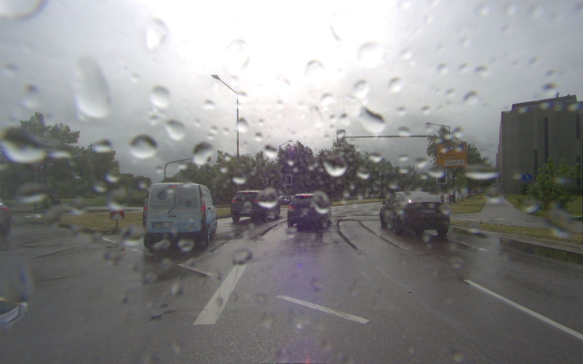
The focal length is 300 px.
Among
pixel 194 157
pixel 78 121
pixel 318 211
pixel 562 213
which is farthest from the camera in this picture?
pixel 194 157

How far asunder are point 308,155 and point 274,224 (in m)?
40.5

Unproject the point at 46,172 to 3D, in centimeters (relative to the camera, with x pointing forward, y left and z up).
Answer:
(3179, 2619, 157)

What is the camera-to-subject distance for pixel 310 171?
55.2 metres

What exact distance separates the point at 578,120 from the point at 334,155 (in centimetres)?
6536

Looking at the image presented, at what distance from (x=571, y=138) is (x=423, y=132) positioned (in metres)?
87.7

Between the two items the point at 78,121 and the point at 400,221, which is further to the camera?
the point at 78,121

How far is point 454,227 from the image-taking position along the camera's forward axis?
14.2 meters

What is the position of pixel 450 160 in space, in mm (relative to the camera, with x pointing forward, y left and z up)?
(18976, -10104, 1636)

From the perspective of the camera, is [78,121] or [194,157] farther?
[194,157]

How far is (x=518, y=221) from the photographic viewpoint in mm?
16734

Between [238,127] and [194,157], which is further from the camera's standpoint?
[194,157]

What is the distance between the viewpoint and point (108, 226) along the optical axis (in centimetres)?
1168

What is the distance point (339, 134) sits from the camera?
22.6 meters

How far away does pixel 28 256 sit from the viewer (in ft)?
22.9

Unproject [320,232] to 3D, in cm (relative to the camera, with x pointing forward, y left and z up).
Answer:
(1208, -115, -176)

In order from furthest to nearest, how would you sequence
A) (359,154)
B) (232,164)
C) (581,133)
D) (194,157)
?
(581,133) > (359,154) > (232,164) > (194,157)

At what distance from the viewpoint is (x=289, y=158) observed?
56.3 m

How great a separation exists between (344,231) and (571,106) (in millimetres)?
99359

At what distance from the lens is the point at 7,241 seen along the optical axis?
9700 millimetres

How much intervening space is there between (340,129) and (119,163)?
5716cm

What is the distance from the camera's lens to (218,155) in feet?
155

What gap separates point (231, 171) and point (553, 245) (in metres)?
41.6
